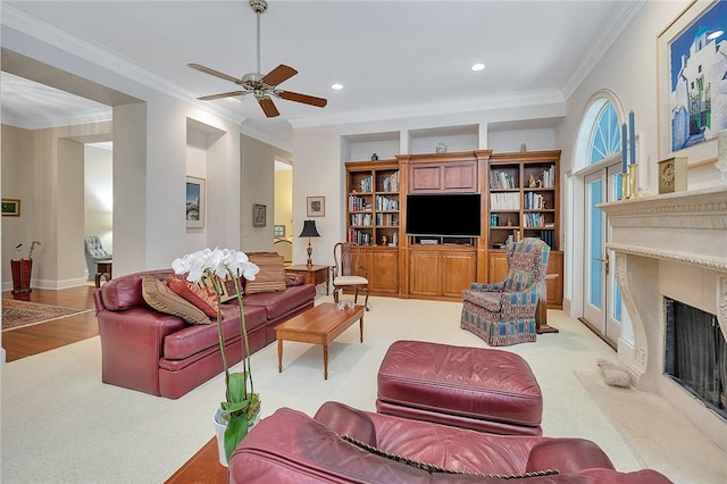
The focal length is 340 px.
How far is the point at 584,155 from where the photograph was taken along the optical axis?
4.32m

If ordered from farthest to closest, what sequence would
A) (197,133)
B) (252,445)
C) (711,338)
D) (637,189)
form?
(197,133)
(637,189)
(711,338)
(252,445)

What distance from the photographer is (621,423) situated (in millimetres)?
2094

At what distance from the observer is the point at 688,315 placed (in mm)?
2285

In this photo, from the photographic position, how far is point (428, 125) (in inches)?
213

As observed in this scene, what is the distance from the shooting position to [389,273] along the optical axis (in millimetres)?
5758

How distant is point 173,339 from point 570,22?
4.33 metres

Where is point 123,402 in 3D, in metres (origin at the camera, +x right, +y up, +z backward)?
(-1.63, -1.09, -2.32)

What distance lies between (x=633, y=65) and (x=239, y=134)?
216 inches

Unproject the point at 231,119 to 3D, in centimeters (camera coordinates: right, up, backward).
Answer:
(-225, 207, -578)

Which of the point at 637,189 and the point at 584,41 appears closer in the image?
the point at 637,189

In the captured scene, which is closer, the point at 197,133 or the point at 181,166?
the point at 181,166

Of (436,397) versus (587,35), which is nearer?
(436,397)

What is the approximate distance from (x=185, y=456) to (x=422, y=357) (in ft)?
4.47

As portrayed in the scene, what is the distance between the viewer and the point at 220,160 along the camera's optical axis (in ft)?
19.2

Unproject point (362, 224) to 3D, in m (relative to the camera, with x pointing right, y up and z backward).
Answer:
(-0.01, 0.31, -6.07)

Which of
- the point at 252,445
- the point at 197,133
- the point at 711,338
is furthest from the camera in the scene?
the point at 197,133

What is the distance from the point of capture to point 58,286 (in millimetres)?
6262

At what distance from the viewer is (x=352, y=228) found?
612 cm

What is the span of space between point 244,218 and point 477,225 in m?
4.26

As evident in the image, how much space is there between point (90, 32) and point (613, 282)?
5.90m

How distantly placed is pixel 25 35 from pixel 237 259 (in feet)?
13.0

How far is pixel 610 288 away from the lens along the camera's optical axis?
11.8 ft
